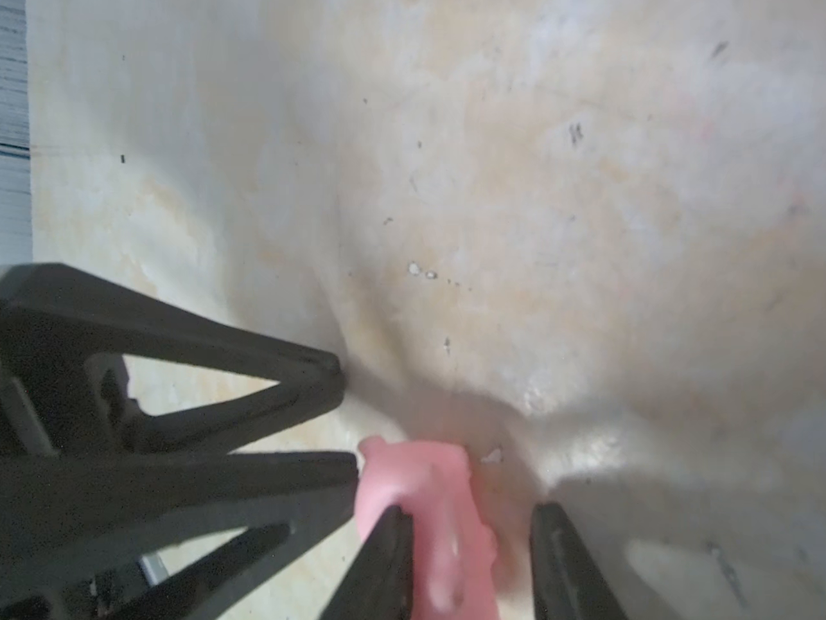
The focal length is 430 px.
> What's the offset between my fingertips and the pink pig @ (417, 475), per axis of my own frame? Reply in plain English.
To get to the pink pig @ (417, 475): 0.017 m left, 0.012 m up and 0.001 m back.
